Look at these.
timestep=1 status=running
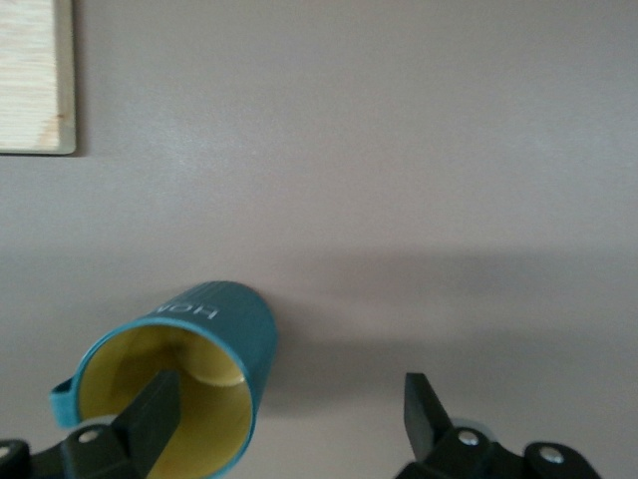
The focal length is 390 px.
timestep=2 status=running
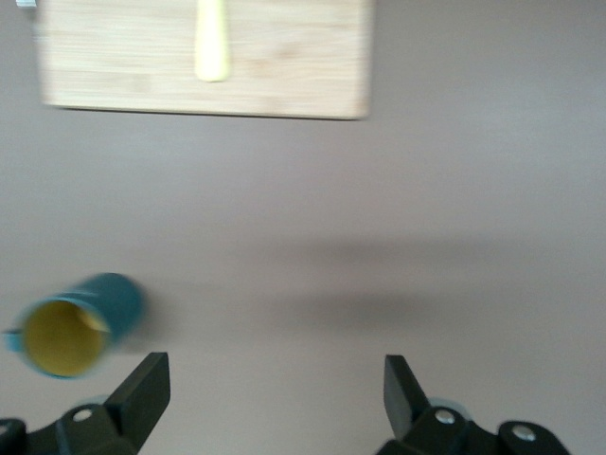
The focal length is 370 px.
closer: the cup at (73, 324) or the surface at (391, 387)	The surface at (391, 387)
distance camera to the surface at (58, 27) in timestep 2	37.7 centimeters
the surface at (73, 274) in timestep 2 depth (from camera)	42.2 centimeters
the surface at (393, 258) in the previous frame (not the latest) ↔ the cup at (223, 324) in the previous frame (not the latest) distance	12.3 centimeters
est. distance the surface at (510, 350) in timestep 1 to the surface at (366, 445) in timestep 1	12.2 centimeters
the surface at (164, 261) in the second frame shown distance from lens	42.5 centimeters
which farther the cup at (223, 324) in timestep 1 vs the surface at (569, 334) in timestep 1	The surface at (569, 334) in timestep 1
